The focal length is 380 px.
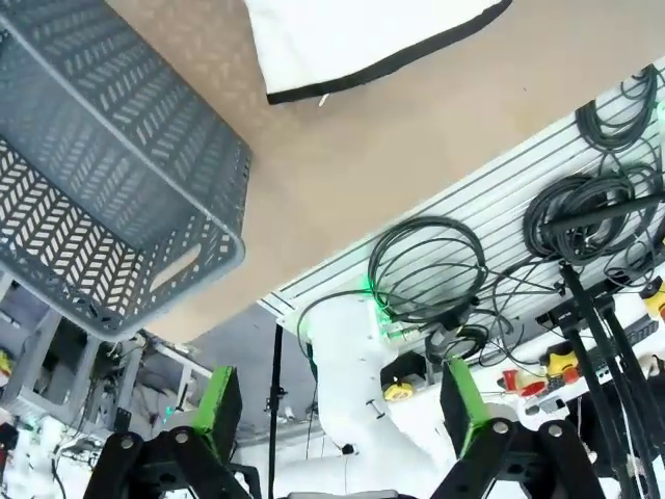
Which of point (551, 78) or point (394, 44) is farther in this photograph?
point (551, 78)

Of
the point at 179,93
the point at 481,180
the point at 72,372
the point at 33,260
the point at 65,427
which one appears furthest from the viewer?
the point at 72,372

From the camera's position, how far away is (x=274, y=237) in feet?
1.360

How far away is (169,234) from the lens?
1.287 feet

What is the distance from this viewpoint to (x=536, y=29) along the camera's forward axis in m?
0.252

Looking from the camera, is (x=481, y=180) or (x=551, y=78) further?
(x=481, y=180)

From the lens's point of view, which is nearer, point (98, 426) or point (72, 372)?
point (98, 426)

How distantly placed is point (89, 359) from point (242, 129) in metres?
2.062

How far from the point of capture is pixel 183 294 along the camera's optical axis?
0.287 meters

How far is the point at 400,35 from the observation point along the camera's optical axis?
203 millimetres

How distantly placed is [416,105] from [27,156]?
416 millimetres

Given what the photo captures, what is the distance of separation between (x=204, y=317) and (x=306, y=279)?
0.705 ft

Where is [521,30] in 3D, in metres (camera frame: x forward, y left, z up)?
(0.255, -0.165, 0.190)

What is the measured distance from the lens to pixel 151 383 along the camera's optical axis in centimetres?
230.6

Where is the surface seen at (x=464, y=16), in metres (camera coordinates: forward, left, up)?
(0.189, -0.083, 0.145)

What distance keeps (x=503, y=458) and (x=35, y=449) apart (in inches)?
93.26

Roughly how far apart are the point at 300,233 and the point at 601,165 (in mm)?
511

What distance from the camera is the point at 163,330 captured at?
537 millimetres

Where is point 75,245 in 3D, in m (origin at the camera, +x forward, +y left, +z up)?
(0.343, 0.277, 0.006)

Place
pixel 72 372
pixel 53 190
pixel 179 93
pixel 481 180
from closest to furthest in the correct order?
pixel 179 93 → pixel 53 190 → pixel 481 180 → pixel 72 372

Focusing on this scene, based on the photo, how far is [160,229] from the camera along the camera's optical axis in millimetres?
396

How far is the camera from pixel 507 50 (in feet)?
0.883

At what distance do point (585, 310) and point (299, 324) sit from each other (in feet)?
1.776
